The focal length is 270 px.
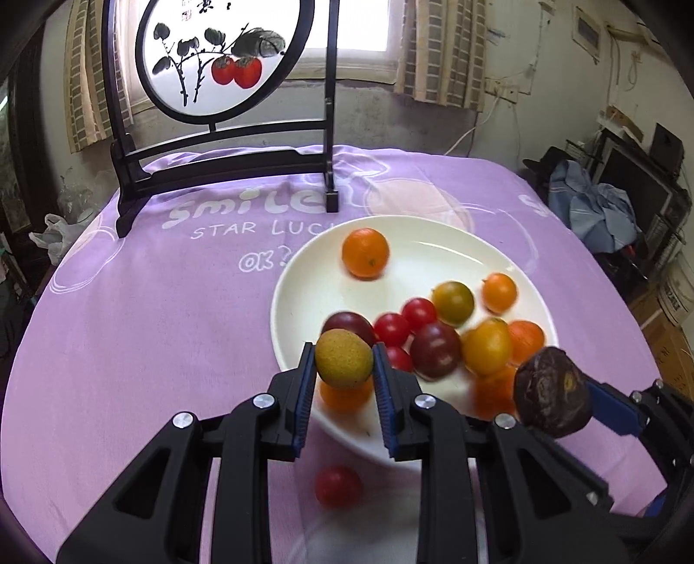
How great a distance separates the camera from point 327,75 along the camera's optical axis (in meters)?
0.270

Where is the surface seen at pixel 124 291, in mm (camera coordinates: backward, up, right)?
(-230, -6, -250)

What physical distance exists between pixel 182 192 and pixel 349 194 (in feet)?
0.931

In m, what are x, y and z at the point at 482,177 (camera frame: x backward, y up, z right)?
(-0.441, 0.213, 0.272)

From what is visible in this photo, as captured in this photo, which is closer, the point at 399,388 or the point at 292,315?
the point at 399,388

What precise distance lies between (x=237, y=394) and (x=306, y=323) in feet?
0.263

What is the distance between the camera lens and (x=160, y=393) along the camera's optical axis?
0.168 m

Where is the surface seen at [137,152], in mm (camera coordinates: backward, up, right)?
(-288, 212, -326)

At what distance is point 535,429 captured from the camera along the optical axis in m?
0.073

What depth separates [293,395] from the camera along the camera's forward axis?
0.084 m

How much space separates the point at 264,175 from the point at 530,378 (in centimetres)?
40.1

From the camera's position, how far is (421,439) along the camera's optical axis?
65 mm

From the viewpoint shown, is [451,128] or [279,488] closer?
[279,488]

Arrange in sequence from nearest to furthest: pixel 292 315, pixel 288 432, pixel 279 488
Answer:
1. pixel 288 432
2. pixel 279 488
3. pixel 292 315

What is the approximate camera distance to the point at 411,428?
0.070 metres

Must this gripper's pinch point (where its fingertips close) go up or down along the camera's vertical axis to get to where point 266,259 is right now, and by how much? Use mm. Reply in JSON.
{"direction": "up", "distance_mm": 63}

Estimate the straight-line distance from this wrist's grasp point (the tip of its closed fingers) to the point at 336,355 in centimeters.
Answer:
2.5

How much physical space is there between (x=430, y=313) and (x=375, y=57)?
0.973 meters

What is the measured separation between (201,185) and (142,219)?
0.385 feet

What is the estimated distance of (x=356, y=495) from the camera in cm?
12.4

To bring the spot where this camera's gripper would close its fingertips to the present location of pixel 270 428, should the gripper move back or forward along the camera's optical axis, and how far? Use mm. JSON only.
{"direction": "back", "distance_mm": 59}

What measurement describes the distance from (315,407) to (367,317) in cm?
10.1

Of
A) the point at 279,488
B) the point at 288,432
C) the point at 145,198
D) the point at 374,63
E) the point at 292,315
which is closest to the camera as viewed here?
the point at 288,432

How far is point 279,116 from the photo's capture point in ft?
2.678

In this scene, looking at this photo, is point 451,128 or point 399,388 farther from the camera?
point 451,128

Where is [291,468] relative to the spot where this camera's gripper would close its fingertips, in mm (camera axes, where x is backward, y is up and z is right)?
(-15, -88, -34)

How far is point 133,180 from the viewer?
1.053 ft
